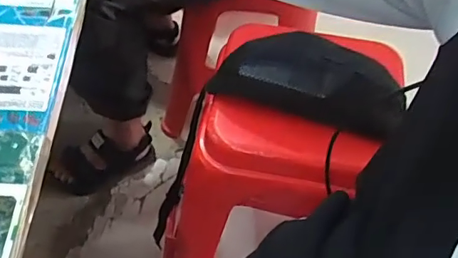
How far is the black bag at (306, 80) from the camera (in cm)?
66.7
